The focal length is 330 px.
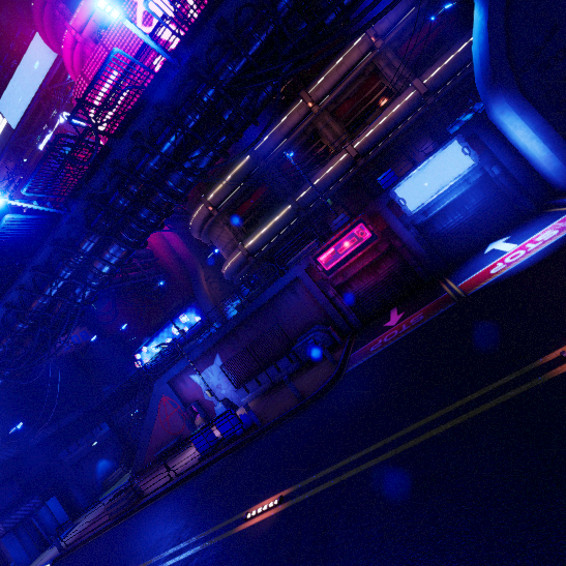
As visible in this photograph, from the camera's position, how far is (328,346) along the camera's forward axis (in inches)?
672

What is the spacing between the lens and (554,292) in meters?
7.69

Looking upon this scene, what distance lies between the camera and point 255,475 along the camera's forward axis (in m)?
10.1

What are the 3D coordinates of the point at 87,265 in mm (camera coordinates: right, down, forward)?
(-10165, -920, 16778)

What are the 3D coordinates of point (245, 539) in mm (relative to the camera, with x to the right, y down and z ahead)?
(-824, 5599, 7304)

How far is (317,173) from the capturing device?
73.7ft

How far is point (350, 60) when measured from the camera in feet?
67.5

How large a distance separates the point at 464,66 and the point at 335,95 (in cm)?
735

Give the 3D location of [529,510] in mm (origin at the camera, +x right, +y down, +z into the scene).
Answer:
(2749, 2545, 3867)

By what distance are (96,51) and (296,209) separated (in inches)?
792

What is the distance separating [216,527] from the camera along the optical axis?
8794 mm

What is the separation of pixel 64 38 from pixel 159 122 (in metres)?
23.4

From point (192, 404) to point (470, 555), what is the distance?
65.8 ft

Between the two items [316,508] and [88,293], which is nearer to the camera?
[316,508]

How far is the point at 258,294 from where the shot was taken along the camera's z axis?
781 inches

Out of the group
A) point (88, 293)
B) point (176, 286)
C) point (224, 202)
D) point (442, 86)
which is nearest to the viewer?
point (88, 293)

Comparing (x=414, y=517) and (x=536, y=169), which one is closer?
(x=414, y=517)

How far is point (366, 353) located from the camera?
13.3m

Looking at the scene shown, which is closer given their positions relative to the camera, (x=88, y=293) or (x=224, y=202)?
(x=88, y=293)

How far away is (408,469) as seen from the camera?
5.80 meters

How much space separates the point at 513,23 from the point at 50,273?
76.2 ft

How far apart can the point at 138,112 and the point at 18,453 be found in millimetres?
29835

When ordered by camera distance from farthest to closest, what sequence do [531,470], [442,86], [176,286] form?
[176,286] → [442,86] → [531,470]
